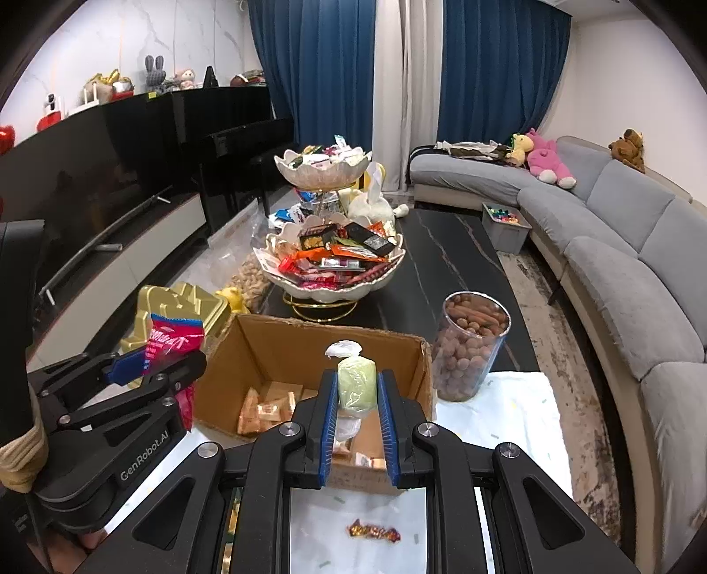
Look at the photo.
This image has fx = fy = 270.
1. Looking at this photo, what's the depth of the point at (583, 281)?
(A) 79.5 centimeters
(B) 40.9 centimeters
A
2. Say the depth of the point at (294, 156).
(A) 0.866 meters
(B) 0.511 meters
B
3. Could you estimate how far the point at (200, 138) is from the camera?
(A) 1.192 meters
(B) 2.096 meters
A
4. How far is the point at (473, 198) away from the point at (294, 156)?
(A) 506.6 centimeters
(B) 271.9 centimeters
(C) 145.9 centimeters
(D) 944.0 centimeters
C
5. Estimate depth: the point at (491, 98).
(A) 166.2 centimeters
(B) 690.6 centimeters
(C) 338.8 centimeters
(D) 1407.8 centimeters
A
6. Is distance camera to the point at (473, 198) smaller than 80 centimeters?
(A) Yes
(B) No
B
